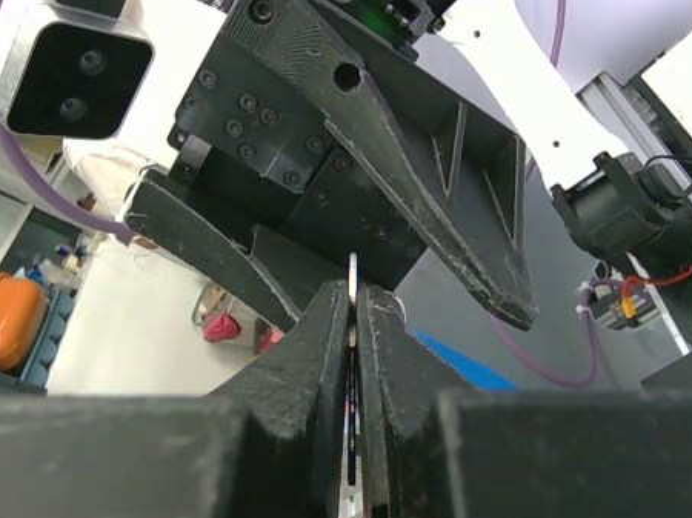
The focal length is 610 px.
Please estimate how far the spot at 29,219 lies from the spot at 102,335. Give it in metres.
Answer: Around 0.82 metres.
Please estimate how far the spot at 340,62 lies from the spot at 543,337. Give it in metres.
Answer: Around 0.56 metres.
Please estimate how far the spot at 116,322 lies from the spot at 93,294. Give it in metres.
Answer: Around 0.15 metres.
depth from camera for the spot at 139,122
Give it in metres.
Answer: Around 0.22 metres.
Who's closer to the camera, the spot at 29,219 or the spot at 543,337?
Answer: The spot at 543,337.
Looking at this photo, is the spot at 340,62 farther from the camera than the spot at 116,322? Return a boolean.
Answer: False
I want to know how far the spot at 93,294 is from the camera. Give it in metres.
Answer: Around 2.48 metres.
